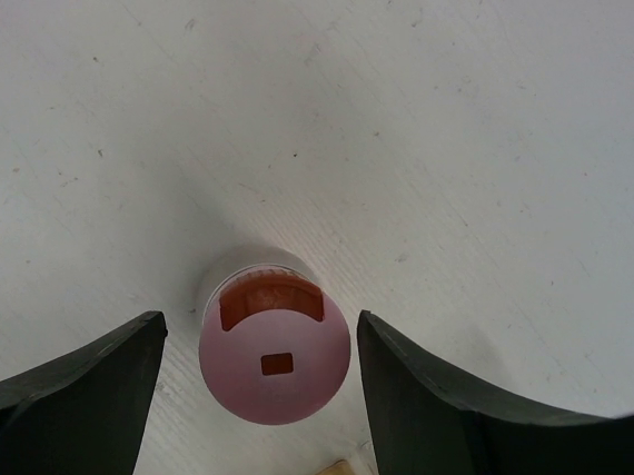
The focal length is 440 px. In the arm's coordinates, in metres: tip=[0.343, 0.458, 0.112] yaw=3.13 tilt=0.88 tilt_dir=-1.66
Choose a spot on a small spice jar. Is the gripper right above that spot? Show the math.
Small spice jar: at (274, 356)
Spot straight below the gripper: (259, 322)
Offset right in the image ≈ 0.003 m
Offset up in the image ≈ -0.008 m
Image right, in the arm's axes = (cos(yaw), sin(yaw)) = (cos(3.13), sin(3.13)) = (-1.000, 0.012)
Image up, in the arm's axes = (-sin(yaw), cos(yaw)) = (-0.012, -1.000)
Move = offset right × image right + offset up × image up = 0.003 × (-1.000, 0.012) + (-0.008) × (-0.012, -1.000) = (-0.003, 0.008) m
New position = tip + move = (0.343, 0.458) + (-0.003, 0.008) = (0.340, 0.466) m
Distance to move = √((-0.003)² + 0.008²) = 0.009 m
Lined up (within 0.02 m)? 0.009 < 0.02, so yes
